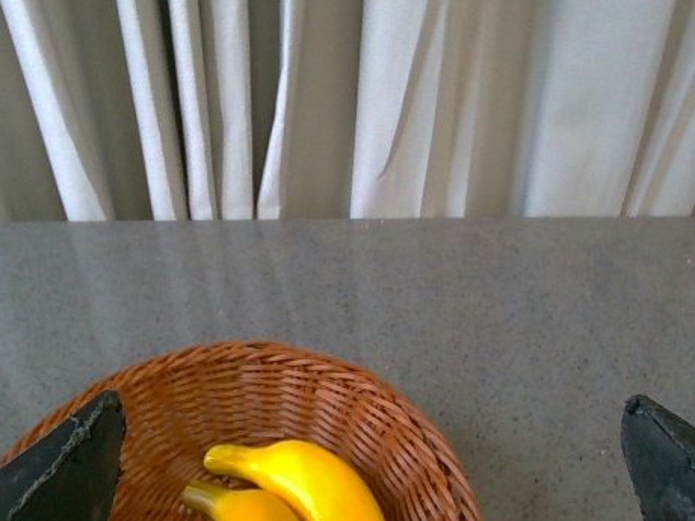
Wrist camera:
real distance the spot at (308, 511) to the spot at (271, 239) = 359 millimeters
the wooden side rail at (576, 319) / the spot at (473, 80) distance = Not in the image
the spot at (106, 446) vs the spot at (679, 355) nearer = The spot at (106, 446)
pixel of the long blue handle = No long blue handle in view
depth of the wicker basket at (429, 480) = 296 millimeters
